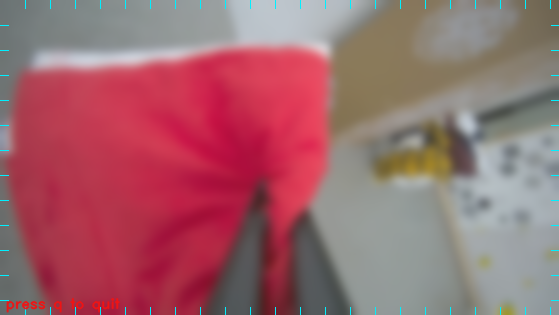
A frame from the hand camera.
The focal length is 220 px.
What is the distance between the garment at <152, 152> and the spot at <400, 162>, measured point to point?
1.055m
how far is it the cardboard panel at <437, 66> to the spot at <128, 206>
0.614m
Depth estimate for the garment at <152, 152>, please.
0.101m
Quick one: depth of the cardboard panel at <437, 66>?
0.474m
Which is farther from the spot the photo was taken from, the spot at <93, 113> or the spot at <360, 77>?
the spot at <360, 77>
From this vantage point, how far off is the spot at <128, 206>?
0.101m
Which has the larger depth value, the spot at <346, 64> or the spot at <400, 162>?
the spot at <400, 162>
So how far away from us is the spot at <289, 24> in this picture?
0.590m
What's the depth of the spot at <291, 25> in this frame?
0.595m
